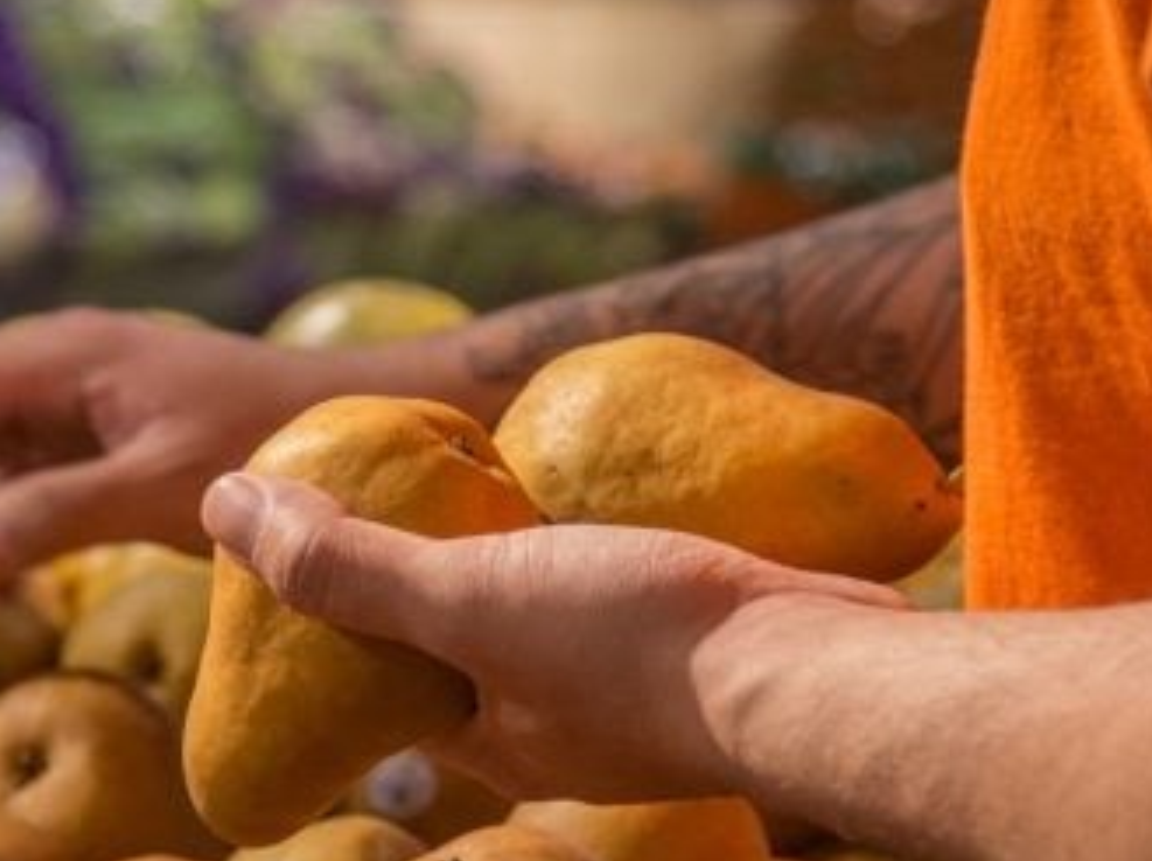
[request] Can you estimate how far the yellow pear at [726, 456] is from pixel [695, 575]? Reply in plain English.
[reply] Straight-line distance, pixel [695, 575] to the yellow pear at [726, 456]: 103mm.
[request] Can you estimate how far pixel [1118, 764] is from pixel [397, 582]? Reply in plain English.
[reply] Straight-line distance, pixel [397, 582] to pixel [1118, 764]: 171mm.
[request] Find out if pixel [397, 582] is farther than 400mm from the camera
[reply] Yes
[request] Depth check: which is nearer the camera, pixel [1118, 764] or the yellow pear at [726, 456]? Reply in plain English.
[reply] Looking at pixel [1118, 764] and the yellow pear at [726, 456], what sits nearer the lens is pixel [1118, 764].
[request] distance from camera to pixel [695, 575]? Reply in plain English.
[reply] The camera sees pixel [695, 575] at a depth of 921mm.
